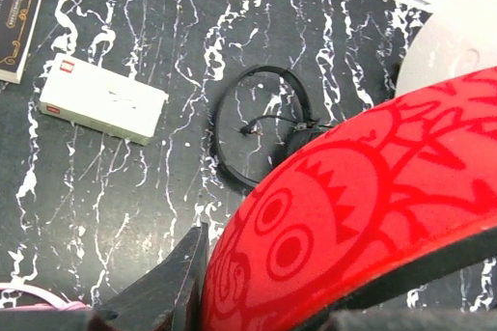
range to the black headphones seen at 307,126: 503 millimeters
the small white box seen at 94,97 camera range: 409 millimeters
grip width for the small white box seen at 94,97: 58 millimeters
